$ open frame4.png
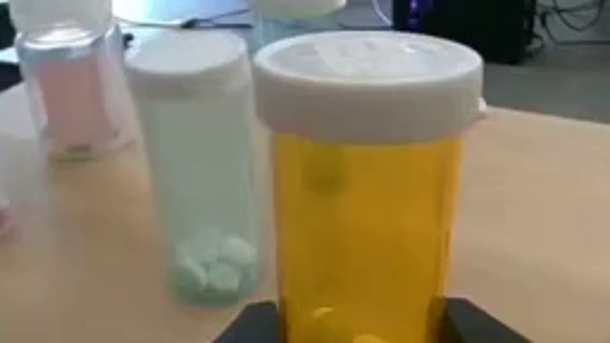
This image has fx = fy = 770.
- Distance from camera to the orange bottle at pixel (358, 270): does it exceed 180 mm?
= No
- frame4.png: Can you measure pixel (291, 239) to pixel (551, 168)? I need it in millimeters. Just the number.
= 169
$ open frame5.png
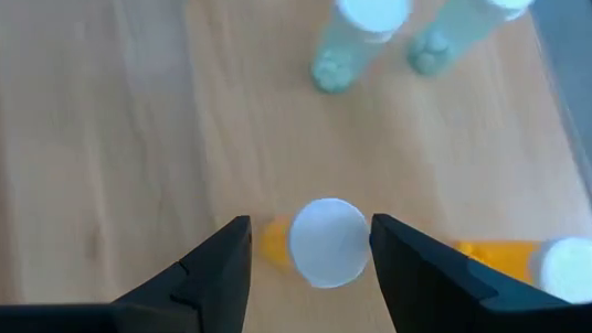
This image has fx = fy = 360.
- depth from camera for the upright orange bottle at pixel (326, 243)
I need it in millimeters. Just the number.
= 105
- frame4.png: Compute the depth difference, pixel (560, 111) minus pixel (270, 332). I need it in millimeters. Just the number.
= 2280
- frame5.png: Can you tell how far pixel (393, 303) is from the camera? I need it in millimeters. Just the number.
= 90
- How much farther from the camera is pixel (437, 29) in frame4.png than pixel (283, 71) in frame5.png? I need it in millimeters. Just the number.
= 2631
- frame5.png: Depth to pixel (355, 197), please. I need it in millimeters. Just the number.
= 174
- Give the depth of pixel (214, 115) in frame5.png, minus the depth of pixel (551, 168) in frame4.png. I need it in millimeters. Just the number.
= -74
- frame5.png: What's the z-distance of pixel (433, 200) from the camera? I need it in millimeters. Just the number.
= 181
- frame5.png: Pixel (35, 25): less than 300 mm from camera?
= Yes
